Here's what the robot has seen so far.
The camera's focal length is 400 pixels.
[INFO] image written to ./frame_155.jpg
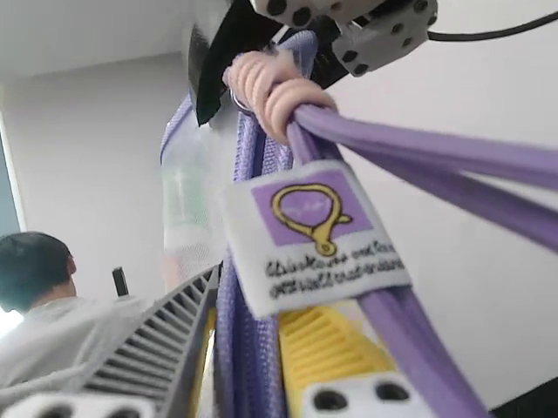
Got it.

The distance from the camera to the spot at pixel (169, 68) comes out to 222.8 cm.
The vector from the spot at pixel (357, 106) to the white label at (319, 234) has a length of 104.0 cm.
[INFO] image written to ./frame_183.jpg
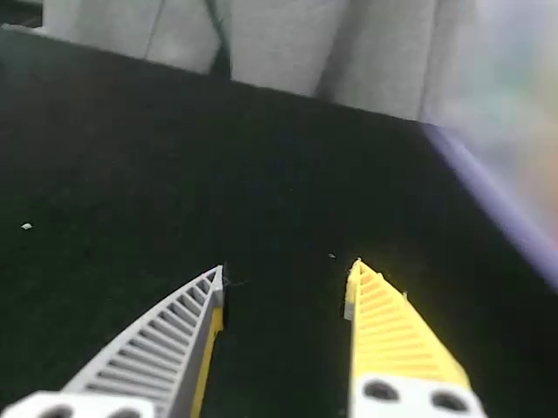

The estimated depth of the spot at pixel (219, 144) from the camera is 34.8 cm.
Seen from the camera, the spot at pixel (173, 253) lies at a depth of 25.7 cm.
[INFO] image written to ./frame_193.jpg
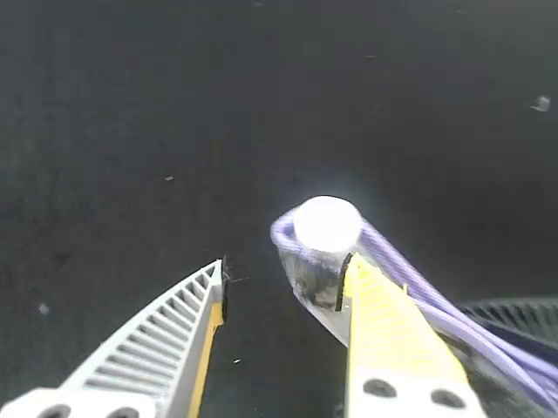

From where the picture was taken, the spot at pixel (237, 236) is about 36.3 cm away.
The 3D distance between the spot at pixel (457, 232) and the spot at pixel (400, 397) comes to 34.8 cm.
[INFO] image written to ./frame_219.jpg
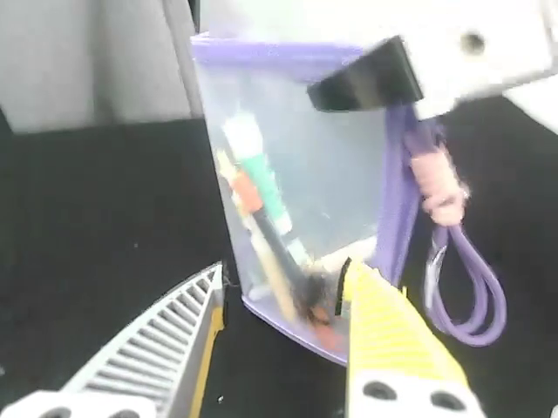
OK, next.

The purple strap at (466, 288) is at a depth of 40.2 cm.
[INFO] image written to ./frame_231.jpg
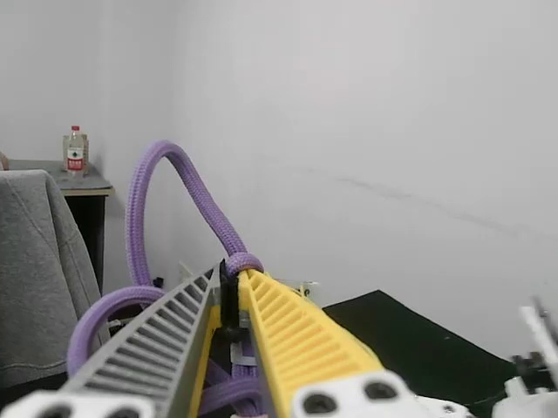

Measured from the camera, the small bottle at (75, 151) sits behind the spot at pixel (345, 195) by 86.2 cm.
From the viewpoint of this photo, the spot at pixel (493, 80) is 64.9 cm away.
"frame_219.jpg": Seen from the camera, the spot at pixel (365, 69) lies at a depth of 14.6 cm.
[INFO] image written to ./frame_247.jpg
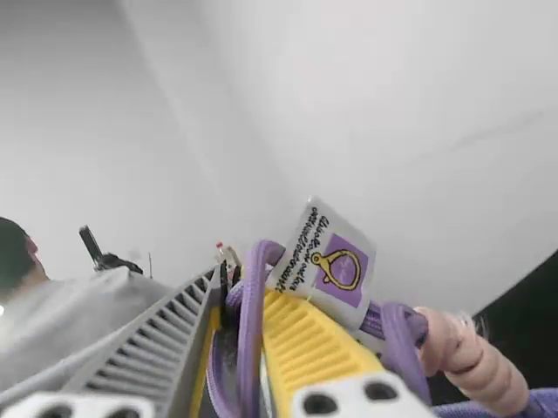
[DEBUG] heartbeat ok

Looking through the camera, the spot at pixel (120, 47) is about 152.4 cm away.
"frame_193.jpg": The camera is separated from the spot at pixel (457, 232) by 38.1 cm.
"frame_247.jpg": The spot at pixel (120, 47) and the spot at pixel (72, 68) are 19.9 cm apart.
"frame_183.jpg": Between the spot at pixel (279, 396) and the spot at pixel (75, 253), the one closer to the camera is the spot at pixel (279, 396).
